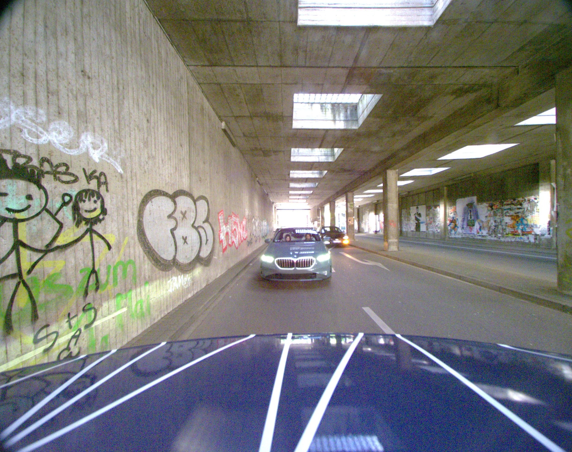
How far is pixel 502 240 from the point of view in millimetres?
12840

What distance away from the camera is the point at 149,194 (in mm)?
3319

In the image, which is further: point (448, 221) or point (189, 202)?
point (448, 221)

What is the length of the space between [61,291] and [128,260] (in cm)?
83

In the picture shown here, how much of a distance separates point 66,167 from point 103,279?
4.06 feet

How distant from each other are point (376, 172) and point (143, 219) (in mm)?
11439

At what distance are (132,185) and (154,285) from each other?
1.55 meters

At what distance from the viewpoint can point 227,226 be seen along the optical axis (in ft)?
23.9

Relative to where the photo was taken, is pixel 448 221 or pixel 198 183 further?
pixel 448 221

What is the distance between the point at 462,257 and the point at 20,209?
13.2 metres

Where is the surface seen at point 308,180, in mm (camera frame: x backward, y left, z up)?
(-14996, -1615, 3238)

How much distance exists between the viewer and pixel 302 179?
588 inches

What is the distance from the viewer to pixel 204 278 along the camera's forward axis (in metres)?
5.28

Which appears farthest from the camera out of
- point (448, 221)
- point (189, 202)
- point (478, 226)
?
point (448, 221)

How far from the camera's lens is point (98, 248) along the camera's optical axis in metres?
2.40

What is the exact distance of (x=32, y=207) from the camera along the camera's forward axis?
1.81 m

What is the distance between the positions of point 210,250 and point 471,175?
18.0 m

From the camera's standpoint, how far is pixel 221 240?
6.73m

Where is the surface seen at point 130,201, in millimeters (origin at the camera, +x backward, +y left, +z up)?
(-2899, 2116, 334)

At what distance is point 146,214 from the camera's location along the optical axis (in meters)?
3.24

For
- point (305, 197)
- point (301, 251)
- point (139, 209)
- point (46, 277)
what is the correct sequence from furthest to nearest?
point (305, 197), point (301, 251), point (139, 209), point (46, 277)

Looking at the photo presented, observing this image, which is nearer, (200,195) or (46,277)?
(46,277)

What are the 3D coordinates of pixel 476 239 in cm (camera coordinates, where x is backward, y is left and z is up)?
(-1468, -1353, -94)
